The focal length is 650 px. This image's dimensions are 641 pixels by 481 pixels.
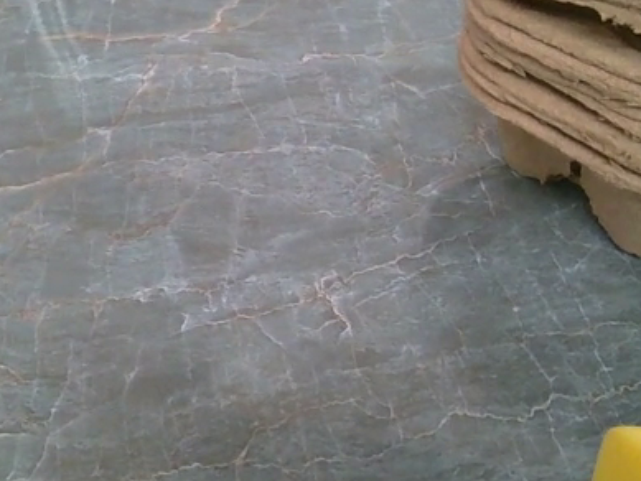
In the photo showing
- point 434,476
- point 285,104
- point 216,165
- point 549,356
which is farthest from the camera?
point 285,104

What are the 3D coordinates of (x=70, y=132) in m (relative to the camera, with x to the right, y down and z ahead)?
(-0.099, -0.043, 0.248)

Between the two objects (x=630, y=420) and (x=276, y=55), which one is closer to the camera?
(x=630, y=420)

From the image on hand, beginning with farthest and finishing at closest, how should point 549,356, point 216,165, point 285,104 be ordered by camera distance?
point 285,104
point 216,165
point 549,356

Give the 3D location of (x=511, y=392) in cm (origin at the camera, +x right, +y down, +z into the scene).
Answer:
(5.1, 4.1, 18.0)

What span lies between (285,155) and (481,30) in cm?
8.6

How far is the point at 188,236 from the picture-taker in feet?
0.705

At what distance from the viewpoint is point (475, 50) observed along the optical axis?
0.186 meters

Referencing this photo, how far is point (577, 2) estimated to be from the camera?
0.482 feet

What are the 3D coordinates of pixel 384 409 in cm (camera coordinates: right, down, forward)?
(1.7, 4.5, 17.8)

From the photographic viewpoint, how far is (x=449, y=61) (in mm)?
269

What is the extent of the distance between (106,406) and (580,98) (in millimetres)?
147

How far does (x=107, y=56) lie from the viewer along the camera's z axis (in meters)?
0.278

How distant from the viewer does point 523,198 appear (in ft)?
0.730

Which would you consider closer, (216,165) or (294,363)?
(294,363)

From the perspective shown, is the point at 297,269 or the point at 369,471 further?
the point at 297,269

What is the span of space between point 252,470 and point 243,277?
6.0 cm

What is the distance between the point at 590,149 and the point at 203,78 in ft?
0.523

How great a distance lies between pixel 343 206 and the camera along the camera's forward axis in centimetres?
22.2

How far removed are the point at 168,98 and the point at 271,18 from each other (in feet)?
0.219

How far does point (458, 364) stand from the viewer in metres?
0.185

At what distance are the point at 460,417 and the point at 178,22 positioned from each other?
0.215 m

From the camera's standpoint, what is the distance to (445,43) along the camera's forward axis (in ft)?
0.909
